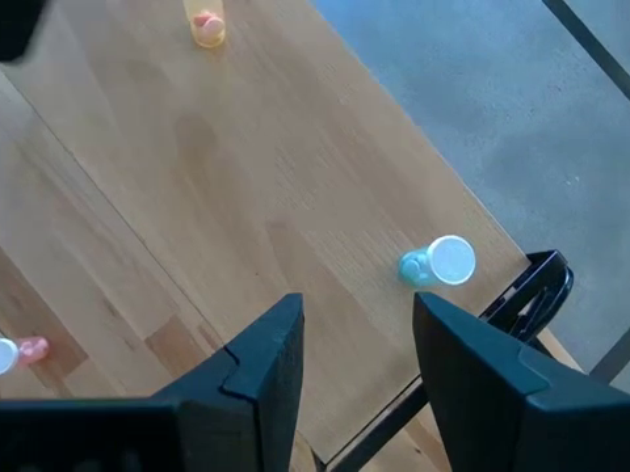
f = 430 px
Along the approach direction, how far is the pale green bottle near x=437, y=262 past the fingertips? About 11.2 centimeters
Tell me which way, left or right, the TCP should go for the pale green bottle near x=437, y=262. Right
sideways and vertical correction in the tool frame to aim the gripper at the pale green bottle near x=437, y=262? 4.9 centimeters right; 3.7 centimeters down
